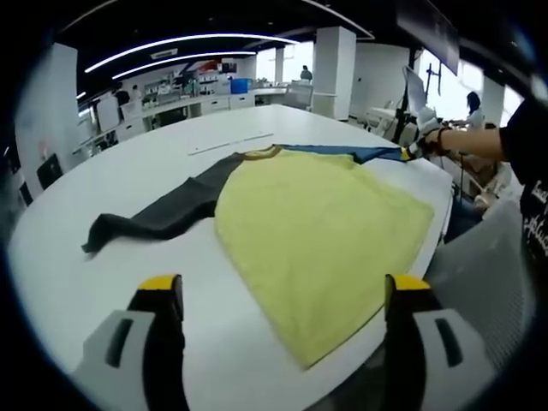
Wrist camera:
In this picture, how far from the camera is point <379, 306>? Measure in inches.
6.3 inches.
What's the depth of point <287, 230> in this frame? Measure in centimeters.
25.3 centimeters.
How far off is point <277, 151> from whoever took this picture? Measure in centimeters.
45.6 centimeters.
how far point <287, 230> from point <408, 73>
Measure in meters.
0.929 meters.
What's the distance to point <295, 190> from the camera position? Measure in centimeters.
32.9 centimeters.
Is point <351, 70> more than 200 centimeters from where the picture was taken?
Yes.
